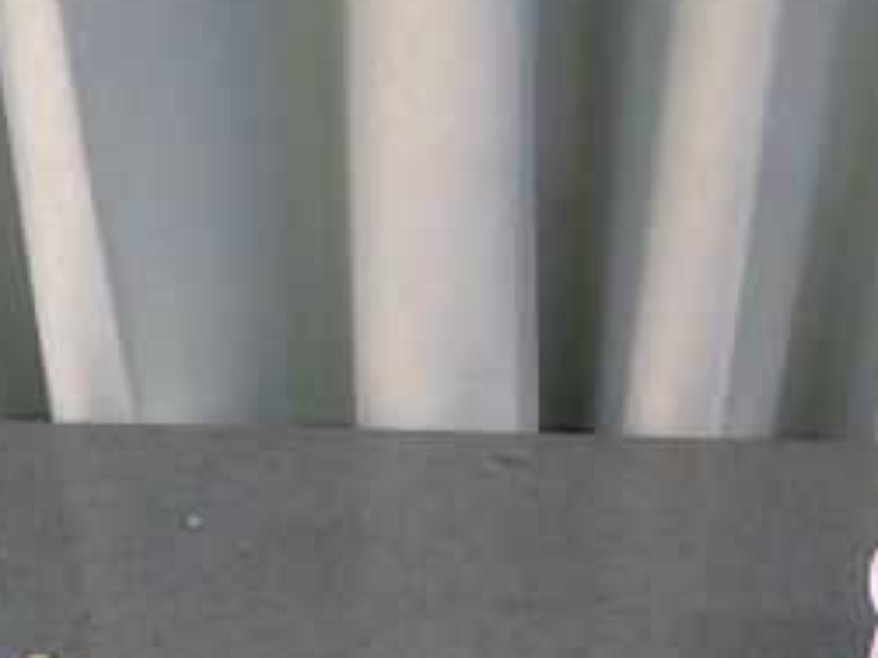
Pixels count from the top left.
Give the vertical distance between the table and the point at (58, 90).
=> Approx. 16.6 centimeters
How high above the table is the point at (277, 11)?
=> Approx. 19.0 centimeters
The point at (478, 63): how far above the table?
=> Approx. 17.9 centimeters
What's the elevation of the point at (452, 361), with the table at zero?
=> Approx. 4.0 centimeters
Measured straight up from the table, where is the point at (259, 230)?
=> Approx. 9.4 centimeters
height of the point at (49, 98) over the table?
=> Approx. 16.2 centimeters
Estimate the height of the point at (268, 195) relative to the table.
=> Approx. 11.0 centimeters
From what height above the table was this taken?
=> Approx. 31.4 centimeters
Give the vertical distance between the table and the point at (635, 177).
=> Approx. 12.4 centimeters
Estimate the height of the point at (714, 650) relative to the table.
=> Approx. 0.0 centimeters
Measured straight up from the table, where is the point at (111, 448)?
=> Approx. 0.0 centimeters
